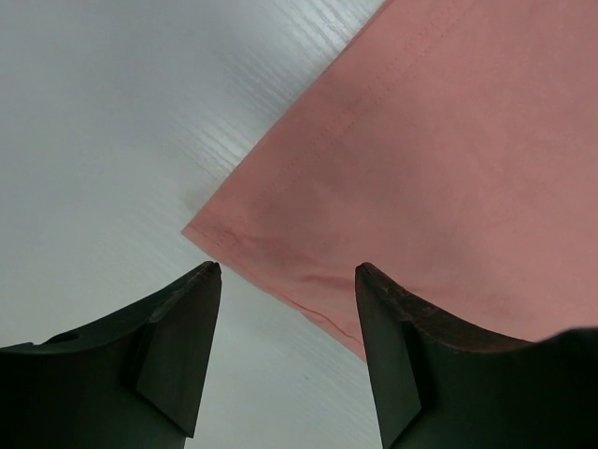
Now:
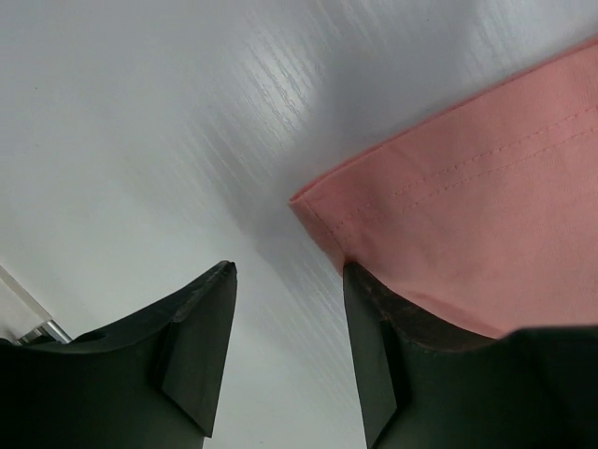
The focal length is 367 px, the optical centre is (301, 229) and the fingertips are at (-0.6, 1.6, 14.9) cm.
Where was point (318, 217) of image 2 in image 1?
[205, 235]
